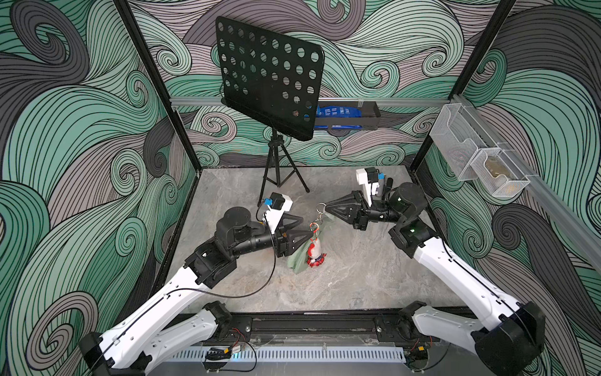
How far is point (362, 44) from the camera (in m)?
0.820
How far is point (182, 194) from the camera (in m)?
1.119
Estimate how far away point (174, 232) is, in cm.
104.0
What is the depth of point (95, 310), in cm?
63.2
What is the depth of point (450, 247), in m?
0.985
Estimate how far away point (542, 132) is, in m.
0.623
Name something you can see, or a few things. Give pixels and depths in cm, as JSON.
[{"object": "black base rail", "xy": [355, 327], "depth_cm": 75.9}, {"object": "black stapler", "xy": [388, 186], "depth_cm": 110.3}, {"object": "white perforated cable duct", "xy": [384, 353], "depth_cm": 70.9}, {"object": "black perforated music stand", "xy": [276, 79], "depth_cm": 68.2}, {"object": "blue snack package", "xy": [328, 111], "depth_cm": 93.8}]
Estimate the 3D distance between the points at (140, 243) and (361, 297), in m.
0.820
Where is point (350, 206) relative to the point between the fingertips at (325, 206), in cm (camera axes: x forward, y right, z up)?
-2.7, 6.1, 0.3
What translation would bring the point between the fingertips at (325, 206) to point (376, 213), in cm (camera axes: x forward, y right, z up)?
-3.6, 12.1, -1.5
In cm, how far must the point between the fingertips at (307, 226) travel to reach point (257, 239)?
14.2
